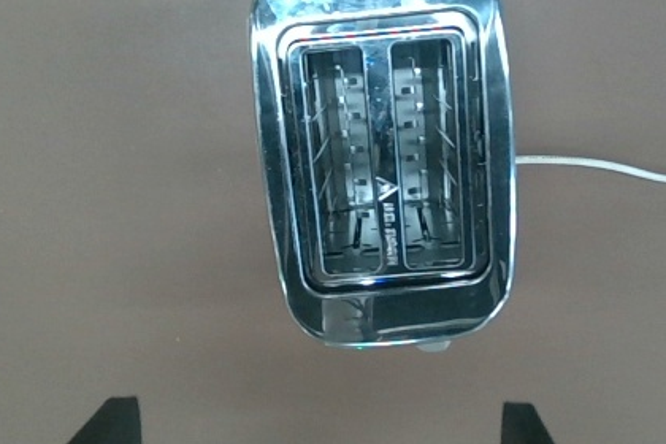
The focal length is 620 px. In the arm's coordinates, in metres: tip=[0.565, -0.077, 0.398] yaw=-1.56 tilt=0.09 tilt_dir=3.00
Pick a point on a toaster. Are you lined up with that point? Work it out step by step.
Toaster: pixel (379, 183)
Where the gripper would land: (351, 212)
Error right in the picture ≈ 0.018 m
Error up in the picture ≈ 0.020 m
Picture right, in the arm's axes = (cos(yaw), sin(yaw)) = (cos(-1.56), sin(-1.56)) = (0.011, -1.000)
Picture up, in the arm's axes = (-sin(yaw), cos(yaw)) = (1.000, 0.011)
Move = error right × picture right + error up × picture up = 0.018 × (0.011, -1.000) + 0.020 × (1.000, 0.011) = (0.020, -0.018) m
Goal = tip + move = (0.565, -0.077) + (0.020, -0.018) = (0.585, -0.095) m
Length of the move = √(0.020² + (-0.018)²) = 0.027 m
Lined up (within 0.02 m)? 0.027 ≥ 0.02, so no
